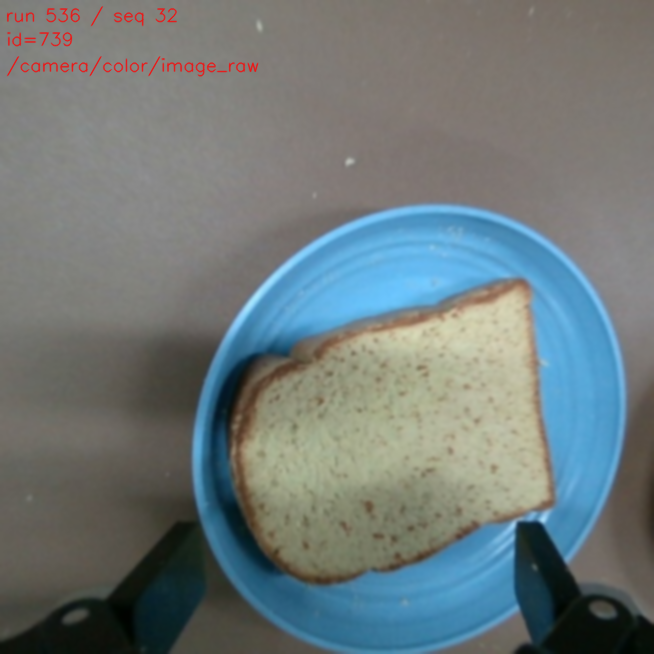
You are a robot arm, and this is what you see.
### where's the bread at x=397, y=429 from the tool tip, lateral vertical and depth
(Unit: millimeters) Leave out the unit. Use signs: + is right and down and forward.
[11, -18, 54]

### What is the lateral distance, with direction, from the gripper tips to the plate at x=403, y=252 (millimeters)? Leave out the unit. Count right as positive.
14

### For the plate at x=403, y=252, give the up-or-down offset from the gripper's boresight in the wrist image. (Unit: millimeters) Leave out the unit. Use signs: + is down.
-91

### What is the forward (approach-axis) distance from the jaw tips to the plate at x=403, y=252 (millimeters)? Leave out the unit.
71

